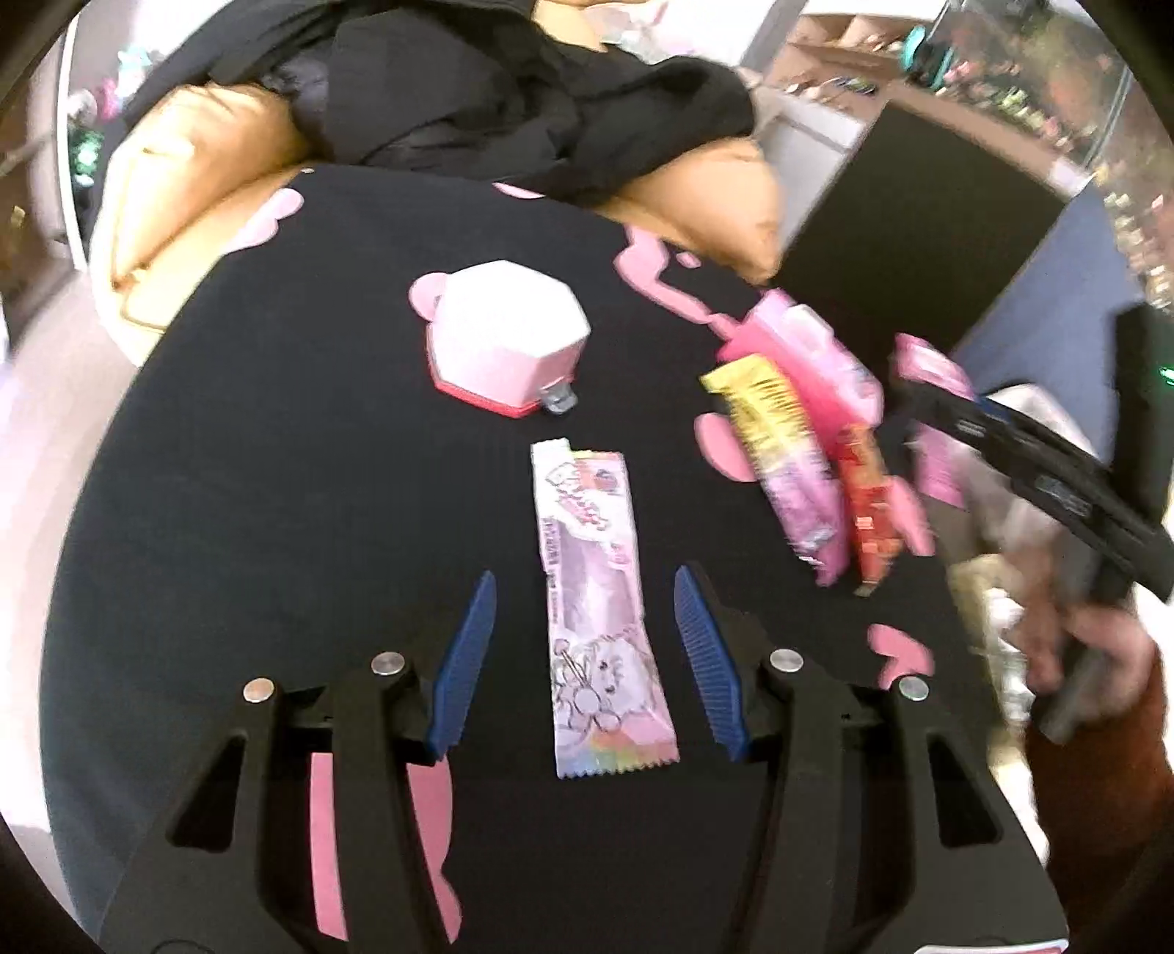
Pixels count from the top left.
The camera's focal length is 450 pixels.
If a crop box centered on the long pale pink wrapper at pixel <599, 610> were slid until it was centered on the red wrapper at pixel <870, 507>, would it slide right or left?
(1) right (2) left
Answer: 1
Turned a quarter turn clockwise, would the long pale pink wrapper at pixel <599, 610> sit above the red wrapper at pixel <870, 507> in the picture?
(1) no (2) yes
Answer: 2
